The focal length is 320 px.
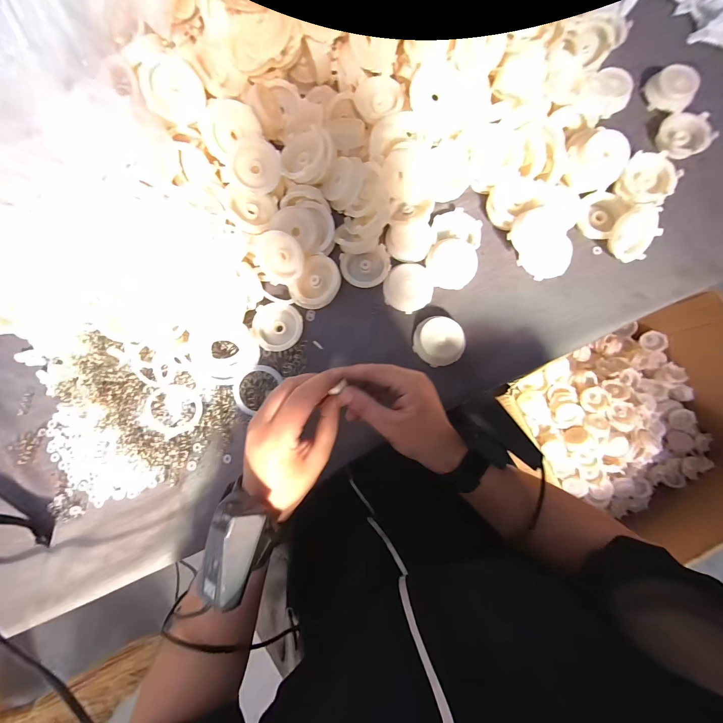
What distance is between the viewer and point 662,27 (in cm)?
42.1

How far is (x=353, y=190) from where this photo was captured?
335 millimetres

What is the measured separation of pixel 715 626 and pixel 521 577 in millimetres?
121

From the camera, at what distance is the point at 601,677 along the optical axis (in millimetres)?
223

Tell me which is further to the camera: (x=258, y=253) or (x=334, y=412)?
(x=258, y=253)

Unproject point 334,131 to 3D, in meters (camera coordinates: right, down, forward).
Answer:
(-0.030, -0.259, 0.358)

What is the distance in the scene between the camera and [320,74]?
366mm

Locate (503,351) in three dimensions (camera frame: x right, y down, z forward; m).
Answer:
(0.157, -0.011, 0.351)

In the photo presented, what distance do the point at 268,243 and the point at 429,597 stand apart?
0.40 m

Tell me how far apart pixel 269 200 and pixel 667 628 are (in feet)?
1.57

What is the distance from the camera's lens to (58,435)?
36.0cm

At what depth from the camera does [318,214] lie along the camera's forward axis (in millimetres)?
345

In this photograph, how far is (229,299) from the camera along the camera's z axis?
33.5 centimetres

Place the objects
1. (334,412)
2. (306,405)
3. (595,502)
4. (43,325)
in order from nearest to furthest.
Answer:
(306,405) < (334,412) < (43,325) < (595,502)

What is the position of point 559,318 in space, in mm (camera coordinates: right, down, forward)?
(220, -48, 354)

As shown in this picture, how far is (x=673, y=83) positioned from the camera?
371 millimetres

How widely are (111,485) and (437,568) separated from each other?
0.36 meters

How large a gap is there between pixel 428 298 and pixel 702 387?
91.2 cm

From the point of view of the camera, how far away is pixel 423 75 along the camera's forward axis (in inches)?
12.68

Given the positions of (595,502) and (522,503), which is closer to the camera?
(522,503)

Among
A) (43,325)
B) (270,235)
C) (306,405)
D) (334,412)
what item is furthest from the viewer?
(43,325)

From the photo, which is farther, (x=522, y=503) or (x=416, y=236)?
(x=416, y=236)

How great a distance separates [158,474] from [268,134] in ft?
1.32
